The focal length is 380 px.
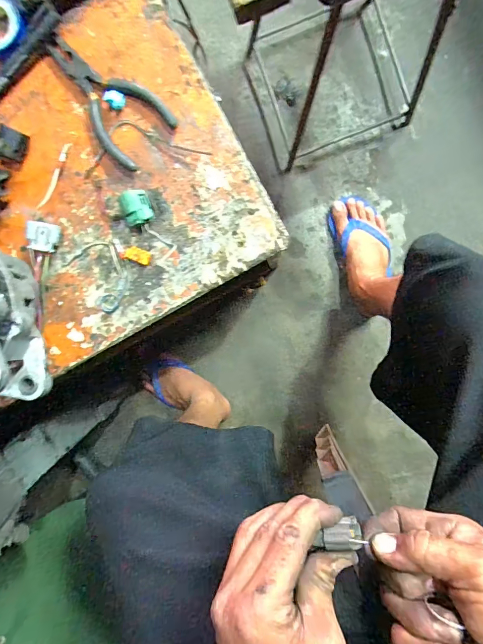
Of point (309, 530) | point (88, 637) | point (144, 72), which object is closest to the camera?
point (309, 530)

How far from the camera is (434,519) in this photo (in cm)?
26.2

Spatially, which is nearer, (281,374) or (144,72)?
(144,72)

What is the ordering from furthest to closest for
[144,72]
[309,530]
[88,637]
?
[88,637]
[144,72]
[309,530]

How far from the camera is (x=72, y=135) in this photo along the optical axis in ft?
1.178

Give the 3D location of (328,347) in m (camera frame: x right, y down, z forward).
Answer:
(0.200, 0.059, 0.865)

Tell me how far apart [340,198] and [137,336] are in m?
0.523

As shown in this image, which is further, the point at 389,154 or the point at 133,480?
the point at 133,480

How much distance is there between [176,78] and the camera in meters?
0.344

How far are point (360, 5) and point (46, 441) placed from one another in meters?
0.994

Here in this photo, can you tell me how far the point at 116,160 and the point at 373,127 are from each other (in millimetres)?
646

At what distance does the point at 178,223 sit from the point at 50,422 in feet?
1.390

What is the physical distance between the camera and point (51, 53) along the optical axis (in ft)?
1.130

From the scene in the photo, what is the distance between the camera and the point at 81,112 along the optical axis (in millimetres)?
358

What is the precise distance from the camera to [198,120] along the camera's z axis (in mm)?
347

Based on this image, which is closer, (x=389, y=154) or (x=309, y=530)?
(x=309, y=530)

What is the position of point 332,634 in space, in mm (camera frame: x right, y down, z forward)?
(55, 190, 229)

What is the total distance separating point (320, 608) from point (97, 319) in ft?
0.995

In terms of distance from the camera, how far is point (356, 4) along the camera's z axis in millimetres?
758

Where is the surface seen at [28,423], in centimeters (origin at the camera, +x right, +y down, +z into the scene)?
(-31.1, 14.8, 54.9)

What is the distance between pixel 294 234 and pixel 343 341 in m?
0.266

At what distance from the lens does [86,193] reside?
36.4 centimetres

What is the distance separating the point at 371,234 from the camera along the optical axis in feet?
2.518
